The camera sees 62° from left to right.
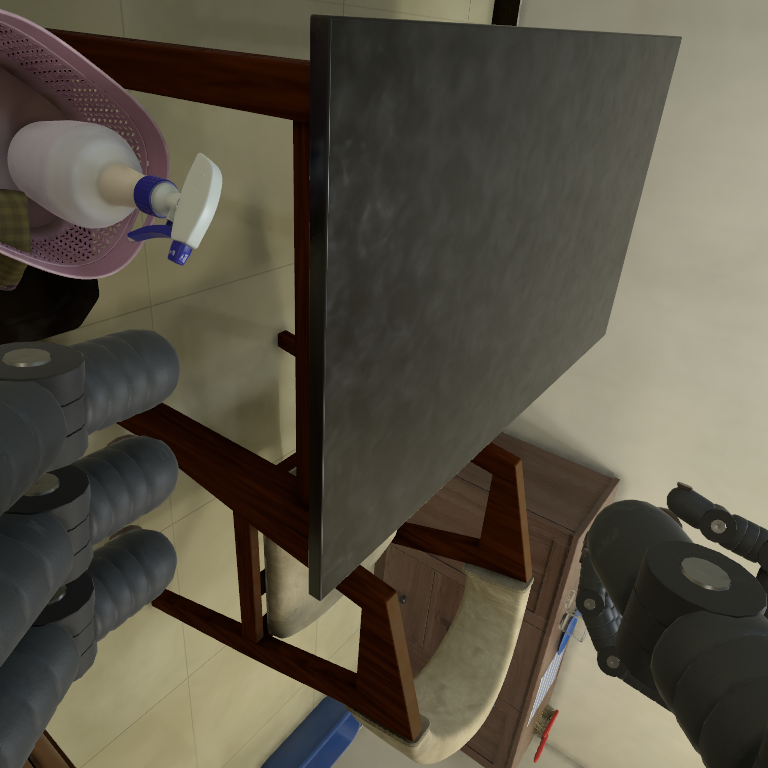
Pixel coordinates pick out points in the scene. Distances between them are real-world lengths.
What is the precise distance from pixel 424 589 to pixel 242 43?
206.3 cm

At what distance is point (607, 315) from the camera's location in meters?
1.563

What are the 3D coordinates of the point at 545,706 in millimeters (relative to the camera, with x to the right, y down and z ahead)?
(729, 1456, 2889)

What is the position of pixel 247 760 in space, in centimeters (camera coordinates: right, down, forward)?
(-52.3, 144.3, 245.4)

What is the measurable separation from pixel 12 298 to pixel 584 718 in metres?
3.056

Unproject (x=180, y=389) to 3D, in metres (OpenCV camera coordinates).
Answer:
(-0.484, 0.013, 1.523)

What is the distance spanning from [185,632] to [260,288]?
1028 mm

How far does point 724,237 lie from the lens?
1.908 meters

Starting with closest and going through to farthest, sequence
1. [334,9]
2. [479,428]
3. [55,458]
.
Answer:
1. [55,458]
2. [479,428]
3. [334,9]

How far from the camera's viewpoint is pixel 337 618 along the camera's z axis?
267.8cm

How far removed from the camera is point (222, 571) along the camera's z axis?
1908mm

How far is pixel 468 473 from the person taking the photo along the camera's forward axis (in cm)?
234.5

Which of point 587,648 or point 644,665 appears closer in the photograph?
point 644,665

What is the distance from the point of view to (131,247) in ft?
2.074

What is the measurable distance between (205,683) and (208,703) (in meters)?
0.106

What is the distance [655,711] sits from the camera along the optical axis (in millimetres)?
2663

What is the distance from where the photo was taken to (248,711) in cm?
232.9

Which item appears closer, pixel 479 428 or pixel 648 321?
pixel 479 428

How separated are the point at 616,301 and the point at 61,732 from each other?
2.039m

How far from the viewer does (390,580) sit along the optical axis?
2.724 metres

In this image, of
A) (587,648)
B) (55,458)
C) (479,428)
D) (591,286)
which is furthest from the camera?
(587,648)

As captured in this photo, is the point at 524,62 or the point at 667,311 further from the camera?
the point at 667,311

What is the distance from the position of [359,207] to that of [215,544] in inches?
57.01
